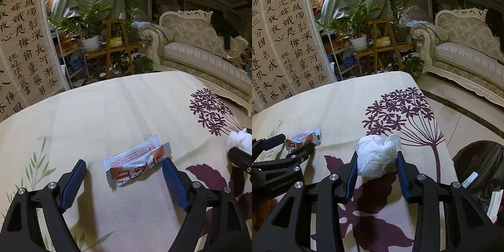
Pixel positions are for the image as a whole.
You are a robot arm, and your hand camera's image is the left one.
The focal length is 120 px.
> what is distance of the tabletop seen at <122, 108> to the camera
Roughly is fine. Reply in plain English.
175 mm from the camera.
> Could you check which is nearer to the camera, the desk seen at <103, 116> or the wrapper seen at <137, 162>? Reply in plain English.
Should be the wrapper.
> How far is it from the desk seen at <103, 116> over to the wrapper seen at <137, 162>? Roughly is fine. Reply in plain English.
Estimated: 88 mm.
